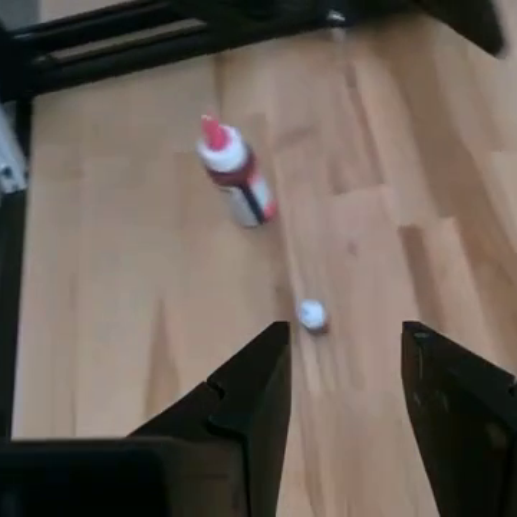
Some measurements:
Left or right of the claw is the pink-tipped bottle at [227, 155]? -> Left, no doubt.
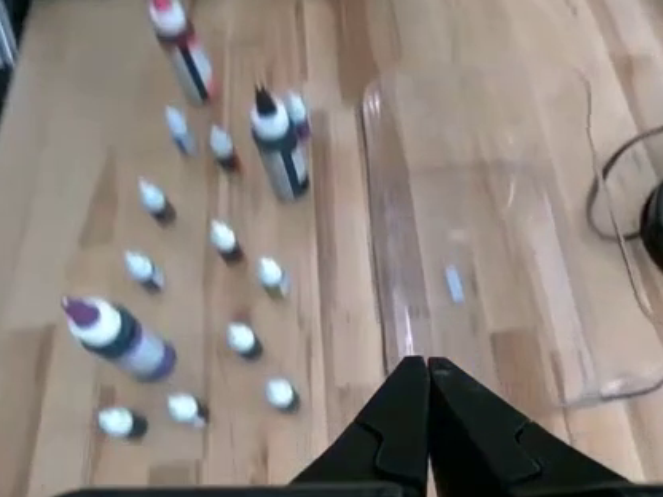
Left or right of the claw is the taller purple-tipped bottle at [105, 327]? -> Left, no doubt.
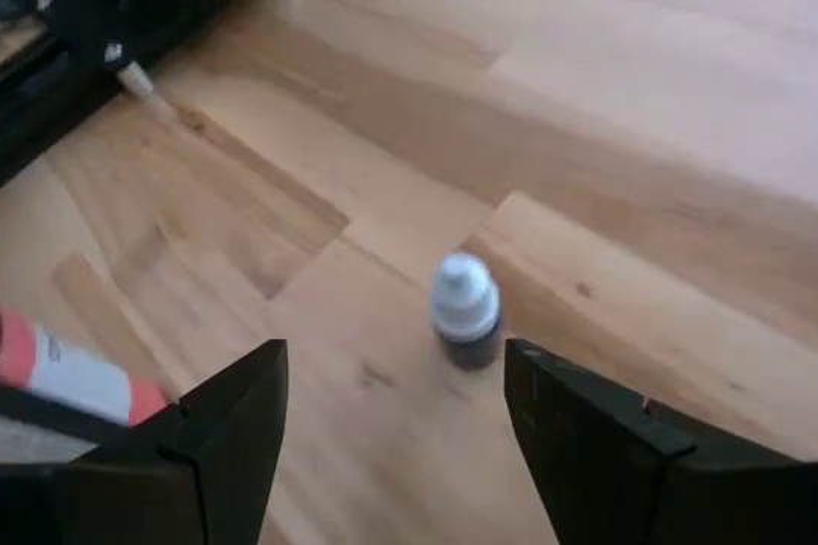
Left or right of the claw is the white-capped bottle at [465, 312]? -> Right, no doubt.
